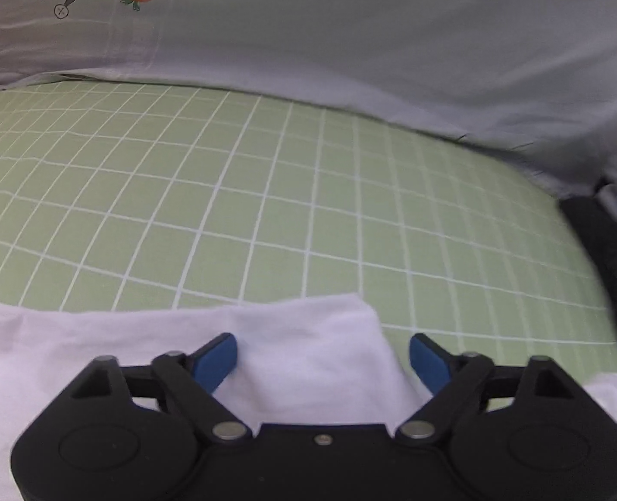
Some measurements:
* **lens-to-pixel (480, 378) distance:** 71 mm
* **viewer distance to pixel (142, 164):** 243 mm
* **pixel (198, 15) depth estimate:** 282 mm
* **pixel (198, 15) distance from pixel (245, 298):** 326 mm
* **pixel (367, 245) depth (from camera):** 239 mm
